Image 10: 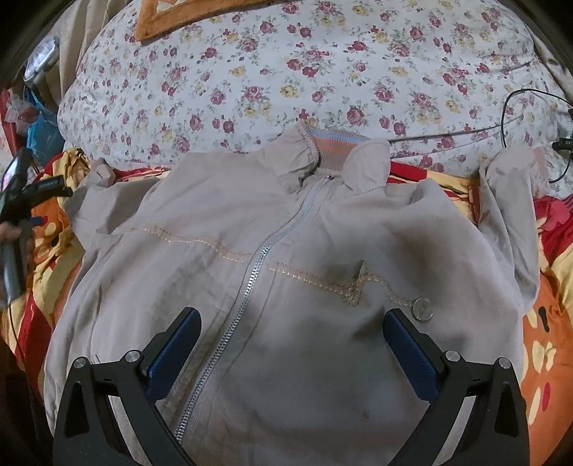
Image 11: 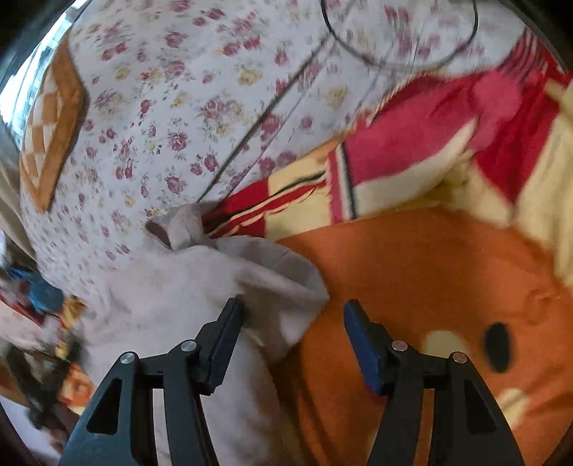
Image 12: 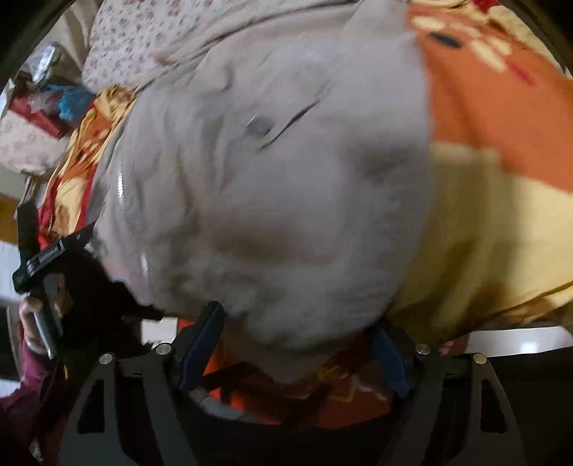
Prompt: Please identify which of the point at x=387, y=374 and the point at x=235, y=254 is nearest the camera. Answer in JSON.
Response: {"result": "point at x=387, y=374"}

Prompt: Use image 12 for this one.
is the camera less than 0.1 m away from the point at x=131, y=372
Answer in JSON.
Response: {"result": true}

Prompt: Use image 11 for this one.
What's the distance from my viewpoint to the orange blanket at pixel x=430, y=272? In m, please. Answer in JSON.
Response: {"result_m": 0.123}

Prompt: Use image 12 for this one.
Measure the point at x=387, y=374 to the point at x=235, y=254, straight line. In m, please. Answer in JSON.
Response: {"result_m": 0.098}

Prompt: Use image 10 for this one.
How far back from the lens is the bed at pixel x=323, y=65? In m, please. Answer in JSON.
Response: {"result_m": 0.250}

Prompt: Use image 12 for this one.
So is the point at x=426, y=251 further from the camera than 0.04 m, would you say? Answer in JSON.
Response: {"result": true}

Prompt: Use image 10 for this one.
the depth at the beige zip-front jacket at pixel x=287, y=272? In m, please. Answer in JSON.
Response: {"result_m": 0.163}

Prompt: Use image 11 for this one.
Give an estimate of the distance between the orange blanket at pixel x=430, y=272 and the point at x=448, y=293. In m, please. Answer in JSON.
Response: {"result_m": 0.019}

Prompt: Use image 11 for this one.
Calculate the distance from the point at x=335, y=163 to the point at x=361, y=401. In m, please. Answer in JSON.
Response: {"result_m": 0.194}

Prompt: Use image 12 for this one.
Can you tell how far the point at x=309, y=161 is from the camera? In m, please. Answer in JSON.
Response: {"result_m": 0.099}

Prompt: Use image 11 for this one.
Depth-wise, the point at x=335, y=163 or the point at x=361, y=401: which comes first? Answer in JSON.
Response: {"result": "point at x=361, y=401"}

